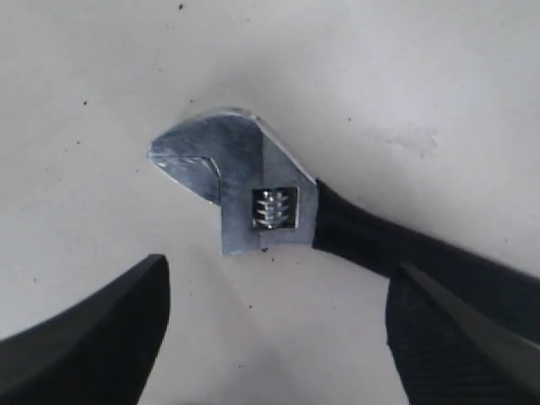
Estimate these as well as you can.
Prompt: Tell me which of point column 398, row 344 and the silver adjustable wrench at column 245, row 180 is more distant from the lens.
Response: The silver adjustable wrench at column 245, row 180, by depth.

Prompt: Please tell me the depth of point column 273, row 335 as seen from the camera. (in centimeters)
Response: The camera is 17.7 centimeters from point column 273, row 335.

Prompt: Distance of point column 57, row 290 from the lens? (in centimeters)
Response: Around 16.9 centimeters.

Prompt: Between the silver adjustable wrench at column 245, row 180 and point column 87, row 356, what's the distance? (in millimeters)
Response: The distance is about 81 millimeters.

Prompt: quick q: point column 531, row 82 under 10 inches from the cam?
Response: yes

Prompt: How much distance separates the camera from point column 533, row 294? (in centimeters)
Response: It's about 16.4 centimeters away.

